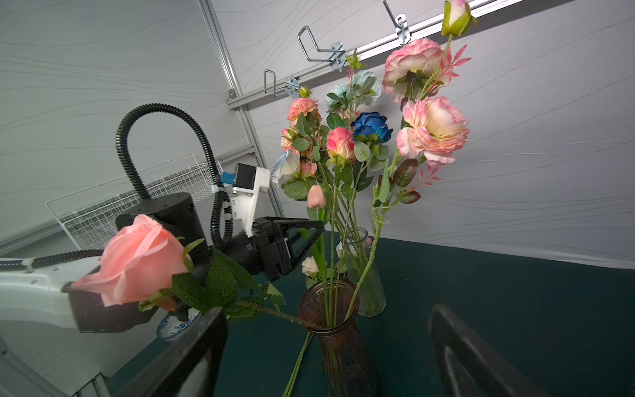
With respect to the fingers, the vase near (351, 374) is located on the right.
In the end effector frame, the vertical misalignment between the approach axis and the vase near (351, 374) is 323 mm down.
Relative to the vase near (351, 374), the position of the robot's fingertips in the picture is higher.
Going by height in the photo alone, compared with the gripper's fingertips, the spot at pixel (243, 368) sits lower.
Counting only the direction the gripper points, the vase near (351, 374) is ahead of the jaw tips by 142 mm.
